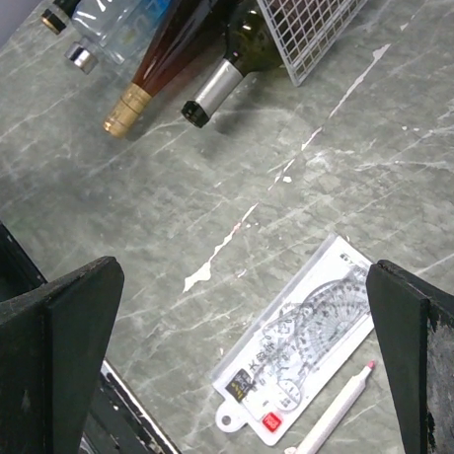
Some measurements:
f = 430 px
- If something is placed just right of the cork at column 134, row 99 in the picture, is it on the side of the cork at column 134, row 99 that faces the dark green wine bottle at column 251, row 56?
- Yes.
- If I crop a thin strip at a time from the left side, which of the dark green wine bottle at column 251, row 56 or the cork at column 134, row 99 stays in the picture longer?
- The dark green wine bottle.
